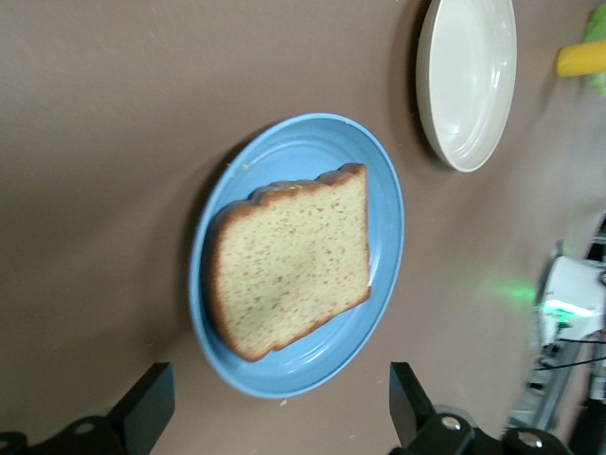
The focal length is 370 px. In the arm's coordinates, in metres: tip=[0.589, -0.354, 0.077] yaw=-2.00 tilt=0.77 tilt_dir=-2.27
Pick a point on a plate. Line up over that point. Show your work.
Plate: pixel (308, 146)
Spot straight below the gripper: (200, 312)
Gap right in the picture ≈ 0.098 m
Gap up in the picture ≈ 0.092 m
Picture right, in the arm's axes = (cos(yaw), sin(yaw)) = (cos(-2.00), sin(-2.00)) = (-0.416, -0.909)
Picture up, in the arm's axes = (-sin(yaw), cos(yaw)) = (0.909, -0.416)
Move = gap right × picture right + gap up × picture up = 0.098 × (-0.416, -0.909) + 0.092 × (0.909, -0.416) = (0.043, -0.127) m
New position = tip + move = (0.589, -0.354) + (0.043, -0.127) = (0.632, -0.481) m
Distance to move = √(0.043² + (-0.127)²) = 0.134 m
Lined up to begin with (within 0.02 m)? 0.134 ≥ 0.02, so no
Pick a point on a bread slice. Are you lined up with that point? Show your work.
Bread slice: pixel (287, 251)
Spot straight below the gripper: (200, 312)
Gap right in the picture ≈ 0.062 m
Gap up in the picture ≈ 0.026 m
Picture right, in the arm's axes = (cos(yaw), sin(yaw)) = (cos(-2.00), sin(-2.00)) = (-0.416, -0.909)
Picture up, in the arm's axes = (-sin(yaw), cos(yaw)) = (0.909, -0.416)
Move = gap right × picture right + gap up × picture up = 0.062 × (-0.416, -0.909) + 0.026 × (0.909, -0.416) = (-0.002, -0.067) m
New position = tip + move = (0.589, -0.354) + (-0.002, -0.067) = (0.587, -0.421) m
Distance to move = √((-0.002)² + (-0.067)²) = 0.067 m
Lined up (within 0.02 m)? 0.067 ≥ 0.02, so no
